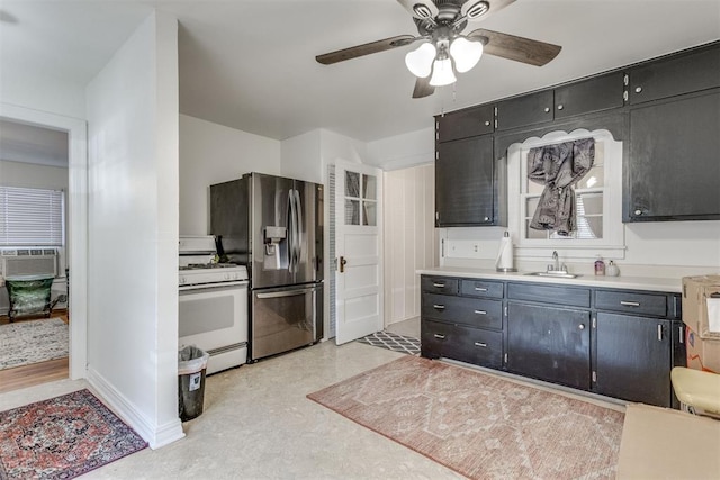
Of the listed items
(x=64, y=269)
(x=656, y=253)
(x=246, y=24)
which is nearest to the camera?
(x=246, y=24)

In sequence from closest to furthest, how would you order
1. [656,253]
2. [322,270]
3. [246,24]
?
[246,24], [656,253], [322,270]

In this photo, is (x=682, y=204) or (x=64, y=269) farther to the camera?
(x=64, y=269)

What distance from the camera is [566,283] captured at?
2.70 m

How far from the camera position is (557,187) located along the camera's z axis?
322cm

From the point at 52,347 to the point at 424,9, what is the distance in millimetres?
4848

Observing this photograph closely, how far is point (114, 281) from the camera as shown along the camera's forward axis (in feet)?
8.50

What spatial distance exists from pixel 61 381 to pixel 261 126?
304 centimetres

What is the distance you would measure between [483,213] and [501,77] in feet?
3.86

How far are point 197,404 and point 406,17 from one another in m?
2.74

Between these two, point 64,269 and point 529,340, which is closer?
point 529,340

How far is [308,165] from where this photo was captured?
4.34m

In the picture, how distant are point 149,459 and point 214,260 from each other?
2045mm

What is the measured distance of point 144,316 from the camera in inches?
85.7

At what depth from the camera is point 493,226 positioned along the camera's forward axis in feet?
11.4

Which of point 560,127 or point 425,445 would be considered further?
point 560,127

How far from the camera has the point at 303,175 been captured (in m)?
4.40

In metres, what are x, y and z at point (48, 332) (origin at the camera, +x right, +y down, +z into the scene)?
(-3.92, 1.16, 4.54)

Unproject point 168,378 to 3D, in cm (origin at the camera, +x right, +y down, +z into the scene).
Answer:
(-113, 82, 212)

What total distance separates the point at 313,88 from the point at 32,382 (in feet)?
11.1

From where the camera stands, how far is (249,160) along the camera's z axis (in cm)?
438

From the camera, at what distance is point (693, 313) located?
6.40 ft

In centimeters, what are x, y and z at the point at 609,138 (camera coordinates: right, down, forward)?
(207, -84, 299)
